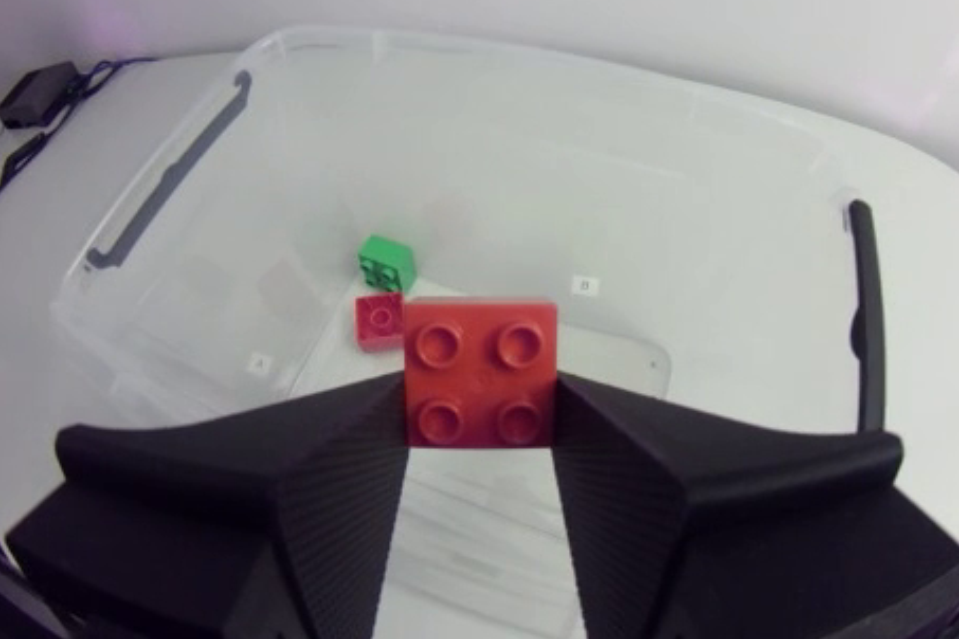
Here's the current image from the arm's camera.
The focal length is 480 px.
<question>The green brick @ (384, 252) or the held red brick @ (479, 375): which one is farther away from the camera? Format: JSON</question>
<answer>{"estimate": "green brick"}</answer>
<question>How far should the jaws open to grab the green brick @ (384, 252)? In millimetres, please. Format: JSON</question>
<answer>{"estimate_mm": 38}</answer>
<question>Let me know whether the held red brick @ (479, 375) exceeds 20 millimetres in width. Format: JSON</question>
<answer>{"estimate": true}</answer>
